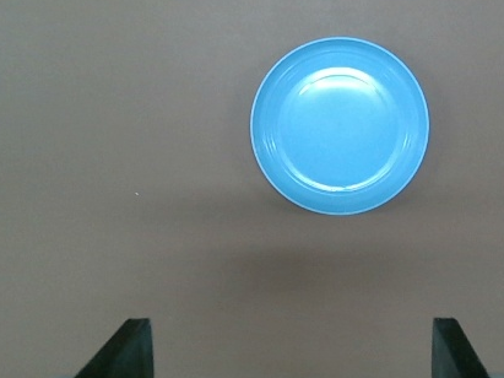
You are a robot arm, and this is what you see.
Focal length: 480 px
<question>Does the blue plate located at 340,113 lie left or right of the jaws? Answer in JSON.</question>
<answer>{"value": "right"}</answer>
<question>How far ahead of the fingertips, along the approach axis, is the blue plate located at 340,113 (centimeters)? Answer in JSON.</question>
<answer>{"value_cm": 38.6}</answer>
